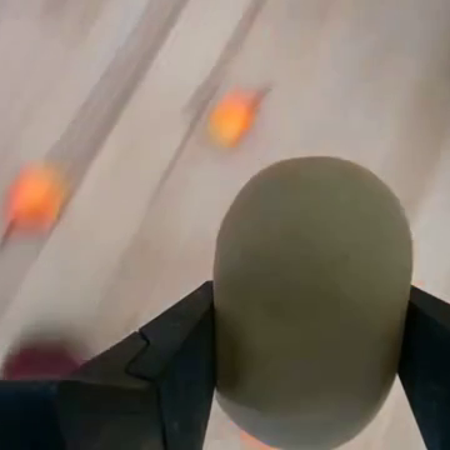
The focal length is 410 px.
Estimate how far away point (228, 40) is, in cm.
29.6
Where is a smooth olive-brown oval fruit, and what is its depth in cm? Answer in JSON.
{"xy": [313, 298], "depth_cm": 8.4}
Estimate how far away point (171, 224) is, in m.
0.279
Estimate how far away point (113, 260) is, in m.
0.267
